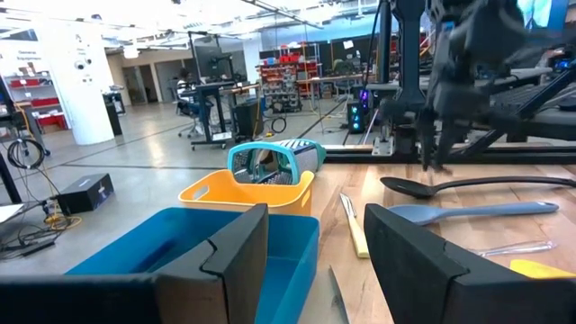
Q: The black ladle — how far ahead of the fingertips along the approach axis?
(a) 305 mm (b) 542 mm
A: a
Q: So is the black ladle left of the fingers, or right of them?
(a) right (b) left
A: a
